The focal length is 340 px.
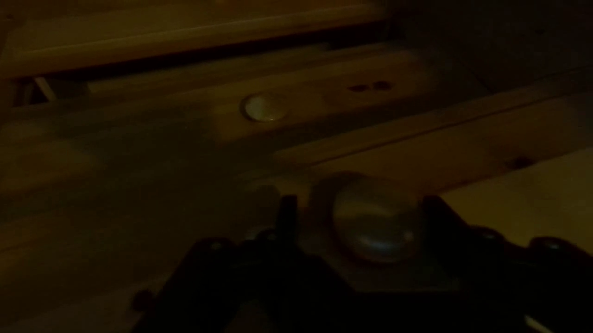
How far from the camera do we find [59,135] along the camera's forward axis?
344 millimetres

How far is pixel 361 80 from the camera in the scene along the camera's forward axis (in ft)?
1.385

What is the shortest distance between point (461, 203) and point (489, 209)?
0.014 meters

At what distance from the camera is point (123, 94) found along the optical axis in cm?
38.9

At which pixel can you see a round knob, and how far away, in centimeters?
[264, 107], 36.4 centimeters

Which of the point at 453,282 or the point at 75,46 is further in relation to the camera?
the point at 75,46

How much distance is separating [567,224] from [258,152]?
24.3 cm

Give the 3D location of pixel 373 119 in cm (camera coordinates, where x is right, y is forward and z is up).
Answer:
(8.3, 37.6, 5.5)

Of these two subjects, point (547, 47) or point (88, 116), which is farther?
point (547, 47)

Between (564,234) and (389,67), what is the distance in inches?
12.81

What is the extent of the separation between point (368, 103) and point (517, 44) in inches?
12.01

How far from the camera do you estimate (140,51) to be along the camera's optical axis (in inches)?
16.27

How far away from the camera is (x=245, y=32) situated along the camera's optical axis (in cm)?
44.6

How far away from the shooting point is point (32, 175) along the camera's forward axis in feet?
1.012

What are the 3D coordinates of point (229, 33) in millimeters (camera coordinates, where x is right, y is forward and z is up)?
(-89, 440, 175)

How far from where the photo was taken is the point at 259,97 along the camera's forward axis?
0.371m

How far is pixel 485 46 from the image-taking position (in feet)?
1.675

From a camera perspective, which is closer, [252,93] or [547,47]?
[252,93]
